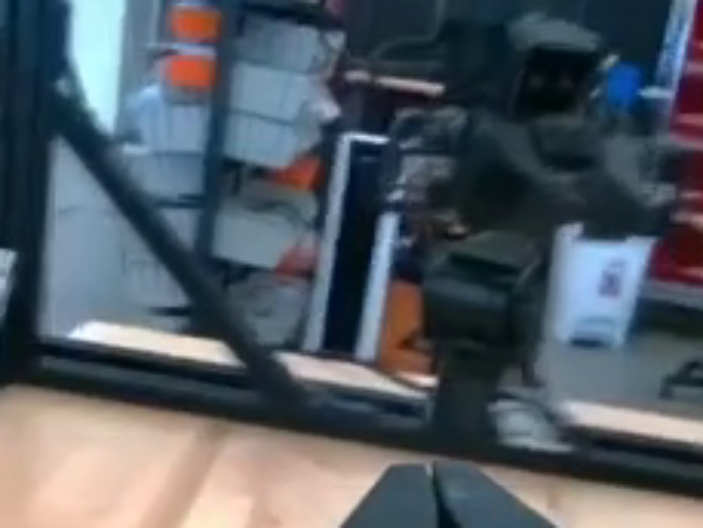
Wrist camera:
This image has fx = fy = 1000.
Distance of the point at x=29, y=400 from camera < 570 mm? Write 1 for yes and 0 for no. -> 0
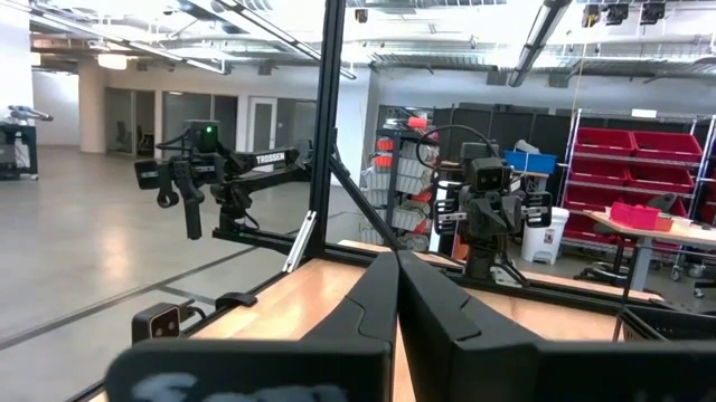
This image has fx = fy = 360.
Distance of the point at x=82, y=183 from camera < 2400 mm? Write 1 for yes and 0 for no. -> 0
